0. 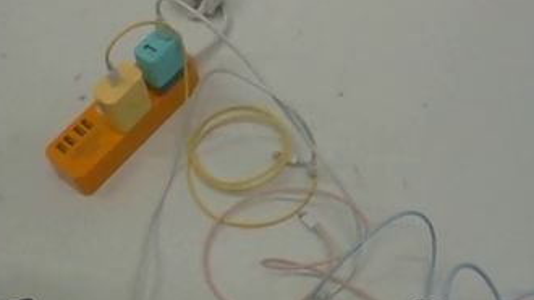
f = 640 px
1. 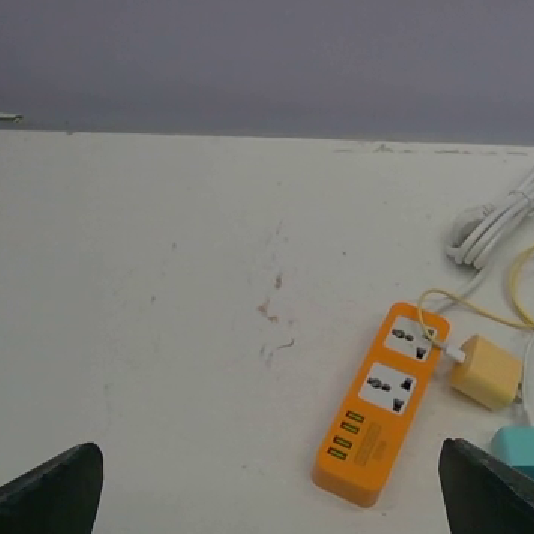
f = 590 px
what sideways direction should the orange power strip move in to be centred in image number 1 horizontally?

left

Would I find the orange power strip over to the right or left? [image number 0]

left

